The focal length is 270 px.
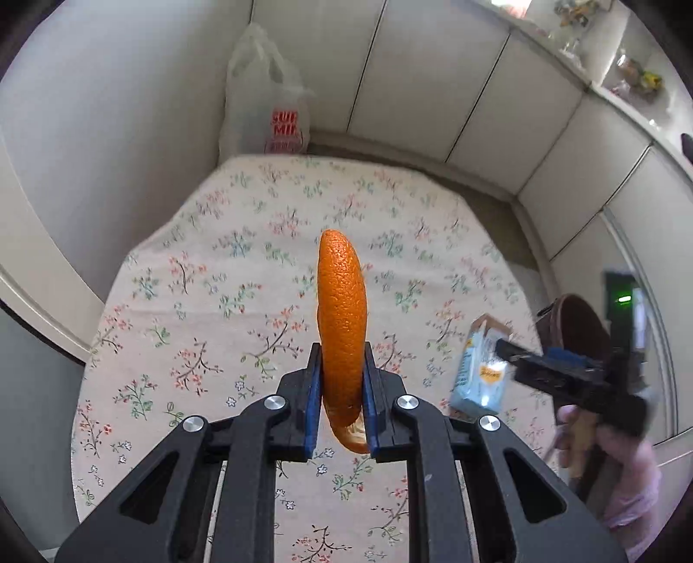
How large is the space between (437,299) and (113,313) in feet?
1.315

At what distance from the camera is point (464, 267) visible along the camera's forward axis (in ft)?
1.225

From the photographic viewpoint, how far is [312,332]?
0.898 ft

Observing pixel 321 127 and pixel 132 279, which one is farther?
pixel 321 127

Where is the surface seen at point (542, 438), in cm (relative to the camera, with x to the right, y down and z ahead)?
(28.4, 21.5, 24.9)

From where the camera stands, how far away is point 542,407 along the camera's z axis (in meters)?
0.275

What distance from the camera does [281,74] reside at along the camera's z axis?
0.571m

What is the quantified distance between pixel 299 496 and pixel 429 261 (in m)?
0.329

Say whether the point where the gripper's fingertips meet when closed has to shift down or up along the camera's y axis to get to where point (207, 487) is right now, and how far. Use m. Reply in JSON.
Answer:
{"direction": "down", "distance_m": 0.019}

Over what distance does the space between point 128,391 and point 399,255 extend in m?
0.366

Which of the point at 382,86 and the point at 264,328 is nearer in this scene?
the point at 264,328

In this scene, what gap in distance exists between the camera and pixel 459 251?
1.285 ft

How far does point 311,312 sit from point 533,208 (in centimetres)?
108.8

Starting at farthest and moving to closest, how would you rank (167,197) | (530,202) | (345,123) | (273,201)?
(530,202) > (345,123) > (167,197) > (273,201)

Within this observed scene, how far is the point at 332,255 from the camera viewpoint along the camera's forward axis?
0.097 m

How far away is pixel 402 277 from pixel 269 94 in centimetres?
61.9

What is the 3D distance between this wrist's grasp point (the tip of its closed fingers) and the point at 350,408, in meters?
0.036

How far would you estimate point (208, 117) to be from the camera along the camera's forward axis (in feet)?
1.823

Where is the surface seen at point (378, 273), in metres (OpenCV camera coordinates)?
(0.047, -0.016, 0.331)

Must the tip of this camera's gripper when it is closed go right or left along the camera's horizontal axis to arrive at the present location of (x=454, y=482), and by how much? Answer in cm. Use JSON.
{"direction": "right", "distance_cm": 2.6}

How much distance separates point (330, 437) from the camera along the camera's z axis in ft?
0.723

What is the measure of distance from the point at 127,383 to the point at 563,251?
115.4cm

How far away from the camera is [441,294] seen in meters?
0.336

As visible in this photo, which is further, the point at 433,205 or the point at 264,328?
the point at 433,205

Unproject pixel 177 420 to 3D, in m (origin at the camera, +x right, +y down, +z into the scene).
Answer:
(-0.154, 0.125, 0.193)

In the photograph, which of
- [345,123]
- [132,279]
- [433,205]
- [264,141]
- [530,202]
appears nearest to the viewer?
[132,279]

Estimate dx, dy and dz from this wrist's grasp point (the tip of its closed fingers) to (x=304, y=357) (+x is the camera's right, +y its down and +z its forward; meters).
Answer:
(-0.036, 0.035, 0.127)
